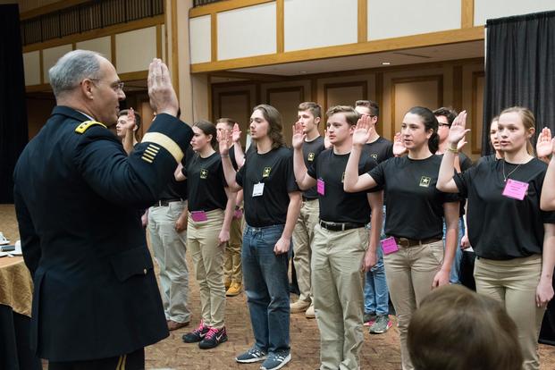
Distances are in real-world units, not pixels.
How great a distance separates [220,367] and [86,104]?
7.82 feet

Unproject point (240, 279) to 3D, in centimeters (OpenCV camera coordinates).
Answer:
(-34, 88, 547)

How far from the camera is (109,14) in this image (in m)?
11.0

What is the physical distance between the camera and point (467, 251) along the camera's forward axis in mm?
3846

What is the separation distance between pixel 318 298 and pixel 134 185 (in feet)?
6.62

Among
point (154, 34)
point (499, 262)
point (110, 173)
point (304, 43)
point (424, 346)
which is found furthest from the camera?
point (154, 34)

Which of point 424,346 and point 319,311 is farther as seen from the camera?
point 319,311

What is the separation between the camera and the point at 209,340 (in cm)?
395

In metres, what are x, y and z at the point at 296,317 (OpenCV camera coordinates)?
(0.15, 1.05, 4.64)

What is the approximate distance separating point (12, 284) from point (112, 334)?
5.46 feet

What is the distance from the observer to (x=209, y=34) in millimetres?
9234

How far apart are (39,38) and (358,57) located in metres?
8.02

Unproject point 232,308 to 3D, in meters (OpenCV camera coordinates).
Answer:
(-0.38, 1.04, 4.94)

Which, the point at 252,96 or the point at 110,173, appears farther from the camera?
the point at 252,96

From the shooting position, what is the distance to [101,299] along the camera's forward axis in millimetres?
1610

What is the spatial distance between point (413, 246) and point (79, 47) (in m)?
10.2

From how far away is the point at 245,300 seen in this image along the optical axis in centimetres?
518

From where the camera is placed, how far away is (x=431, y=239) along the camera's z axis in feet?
9.83

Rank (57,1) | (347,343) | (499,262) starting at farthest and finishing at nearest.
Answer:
(57,1), (347,343), (499,262)

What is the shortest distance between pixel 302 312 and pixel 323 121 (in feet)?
18.3

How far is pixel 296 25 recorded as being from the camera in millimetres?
8188

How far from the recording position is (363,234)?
3.19m

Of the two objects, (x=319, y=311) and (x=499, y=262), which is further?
(x=319, y=311)
